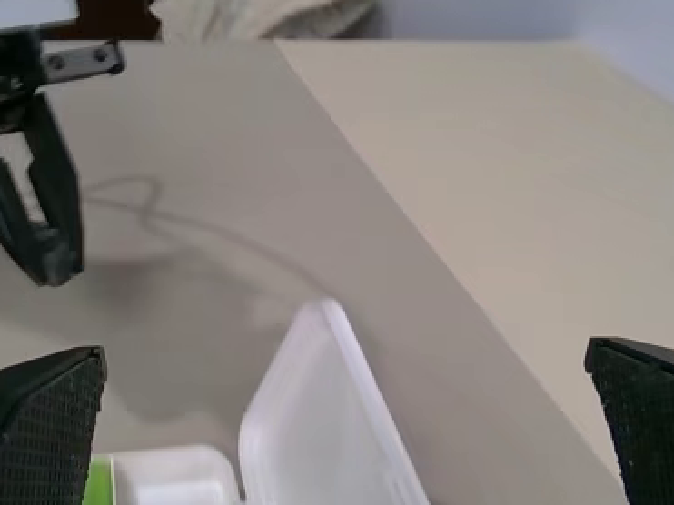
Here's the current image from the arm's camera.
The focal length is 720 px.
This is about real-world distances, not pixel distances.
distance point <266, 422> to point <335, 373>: 5.8 centimetres.
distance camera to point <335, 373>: 22.5 centimetres.
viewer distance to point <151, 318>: 36.9 centimetres.
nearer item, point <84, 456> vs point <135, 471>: Point <84, 456>.
